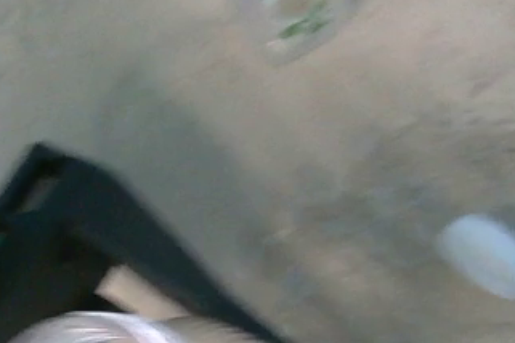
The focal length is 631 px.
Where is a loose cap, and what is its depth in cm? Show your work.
Position in the image: (490, 255)
Opposite edges: (471, 282), (508, 227)
Apparent size = √((508 − 471)² + (282 − 227)²) = 66 px
Actual size ≈ 3.0 cm
Distance = focal length × actual size ÷ apparent size = 631 × 3.0 ÷ 66 = 28.7 cm
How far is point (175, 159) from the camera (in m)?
0.350
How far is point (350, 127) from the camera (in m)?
0.323
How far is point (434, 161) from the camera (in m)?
0.304
